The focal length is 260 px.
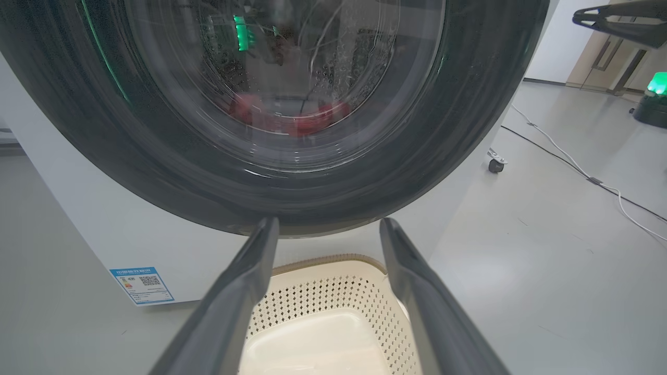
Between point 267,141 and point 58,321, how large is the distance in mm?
425

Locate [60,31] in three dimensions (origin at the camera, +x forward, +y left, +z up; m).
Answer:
(0.177, 0.210, 0.128)

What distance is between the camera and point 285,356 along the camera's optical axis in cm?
40.6

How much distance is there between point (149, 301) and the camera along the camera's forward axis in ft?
1.36

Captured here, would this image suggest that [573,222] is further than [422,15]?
Yes

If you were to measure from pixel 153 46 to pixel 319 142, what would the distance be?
199 millimetres

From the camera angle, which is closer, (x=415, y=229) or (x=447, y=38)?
(x=447, y=38)

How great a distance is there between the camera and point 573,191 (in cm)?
98.5

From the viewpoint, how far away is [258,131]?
0.32m

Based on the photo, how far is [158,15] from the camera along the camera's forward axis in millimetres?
227

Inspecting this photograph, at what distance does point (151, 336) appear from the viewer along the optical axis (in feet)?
1.26

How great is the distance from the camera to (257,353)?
402 mm

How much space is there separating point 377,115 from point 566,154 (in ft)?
4.87

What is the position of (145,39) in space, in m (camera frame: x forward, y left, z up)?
(0.230, 0.180, 0.151)

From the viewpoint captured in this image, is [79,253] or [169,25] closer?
[169,25]

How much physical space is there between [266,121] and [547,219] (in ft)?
3.25

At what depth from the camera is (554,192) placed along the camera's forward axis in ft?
3.20

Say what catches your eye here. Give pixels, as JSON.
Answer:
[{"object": "clothes", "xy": [292, 115]}]
